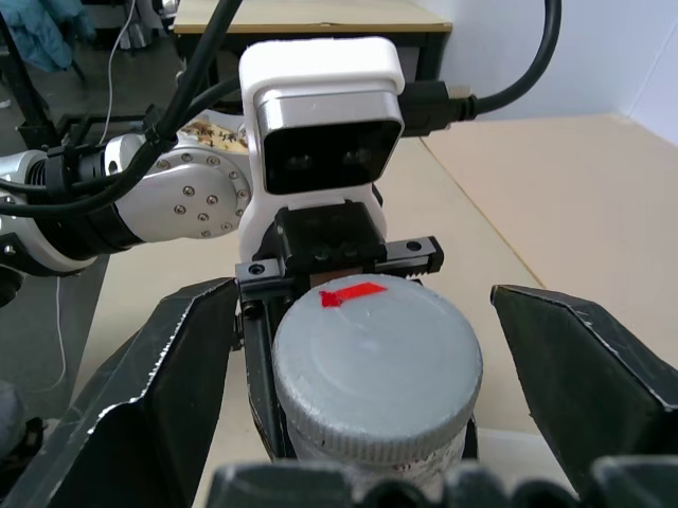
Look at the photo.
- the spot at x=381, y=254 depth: 5.7 inches
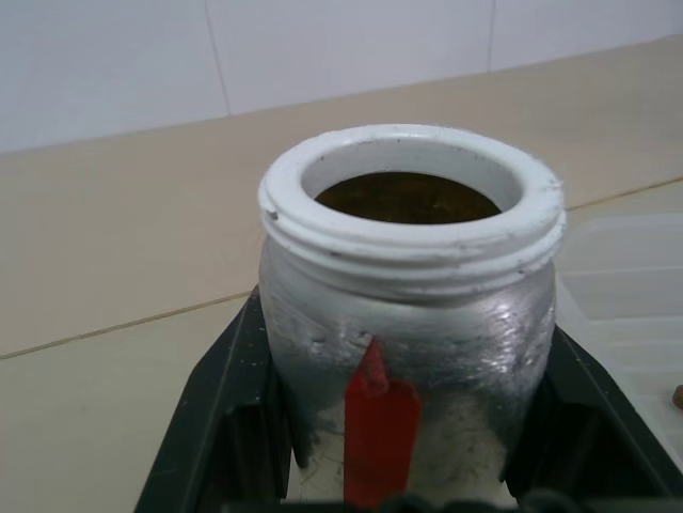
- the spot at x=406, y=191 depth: 2.8 inches
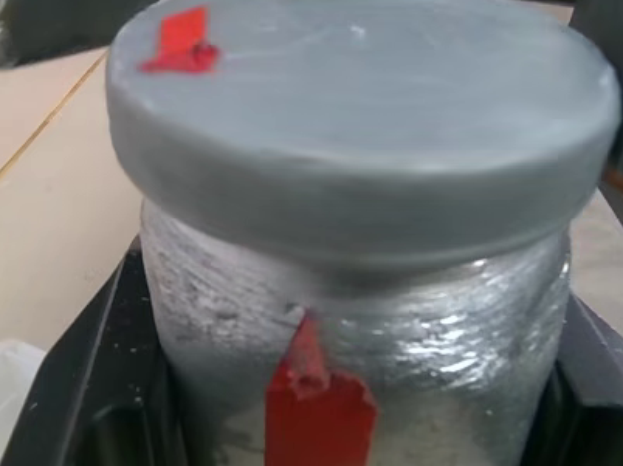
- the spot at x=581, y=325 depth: 2.8 inches
